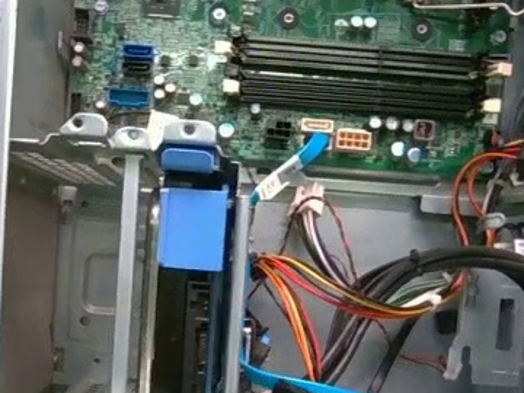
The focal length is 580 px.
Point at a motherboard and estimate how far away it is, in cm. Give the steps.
Pixel: (280, 32)
Endpoints: (69, 43), (508, 50)
Apparent span = sqrt((508 - 69)**2 + (50 - 43)**2) = 439 px
Physical span ~ 24.5 cm
Distance from the camera = focal length * physical span / apparent span = 580 * 24.5 / 439 = 32.4 cm
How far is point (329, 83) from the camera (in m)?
0.318
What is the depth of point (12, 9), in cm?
17.5
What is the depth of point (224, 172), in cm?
19.1
